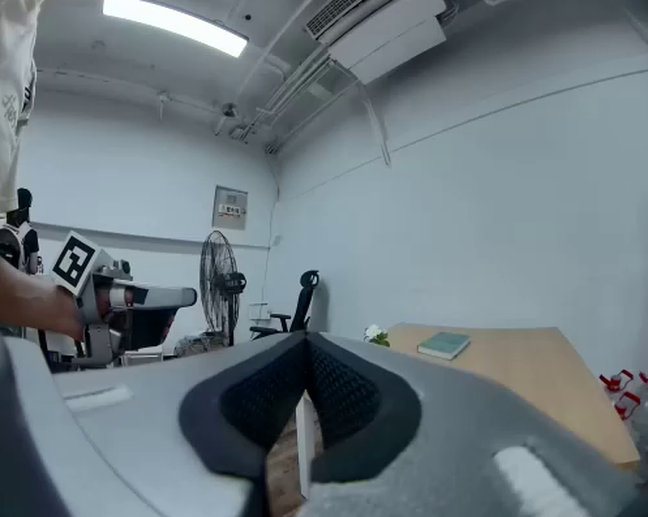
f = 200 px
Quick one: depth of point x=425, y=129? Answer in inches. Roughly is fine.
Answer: About 50 in.
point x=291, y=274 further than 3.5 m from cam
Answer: No
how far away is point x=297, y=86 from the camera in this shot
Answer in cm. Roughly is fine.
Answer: Close to 162 cm.
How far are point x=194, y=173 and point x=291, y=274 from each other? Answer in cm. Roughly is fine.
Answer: roughly 173 cm
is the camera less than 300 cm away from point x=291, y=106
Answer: Yes
